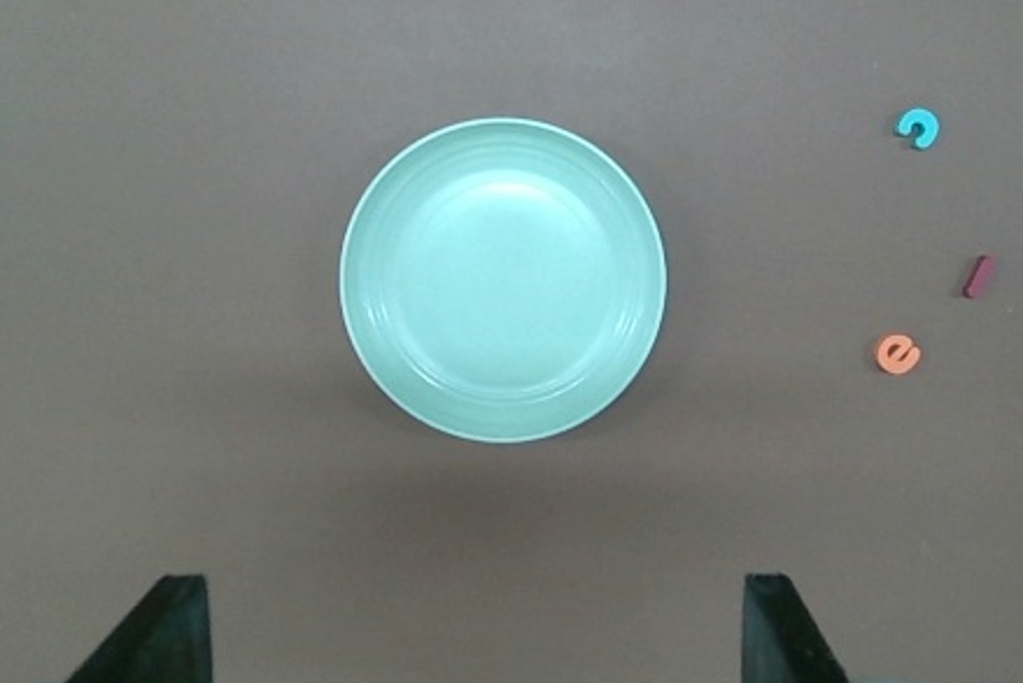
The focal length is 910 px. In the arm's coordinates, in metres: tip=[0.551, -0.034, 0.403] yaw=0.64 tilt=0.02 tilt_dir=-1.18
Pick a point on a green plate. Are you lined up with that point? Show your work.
Green plate: at (499, 278)
Spot straight below the gripper: (524, 282)
Offset right in the image ≈ -0.015 m
Offset up in the image ≈ 0.004 m
Image right, in the arm's axes = (cos(yaw), sin(yaw)) = (cos(0.64), sin(0.64)) = (0.802, 0.597)
Image up, in the arm's axes = (-sin(yaw), cos(yaw)) = (-0.597, 0.802)
Move = offset right × image right + offset up × image up = -0.015 × (0.802, 0.597) + 0.004 × (-0.597, 0.802) = (-0.014, -0.006) m
Goal = tip + move = (0.551, -0.034) + (-0.014, -0.006) = (0.537, -0.040) m
Distance to move = √((-0.014)² + (-0.006)²) = 0.015 m
Lined up (within 0.02 m)? 0.015 < 0.02, so yes
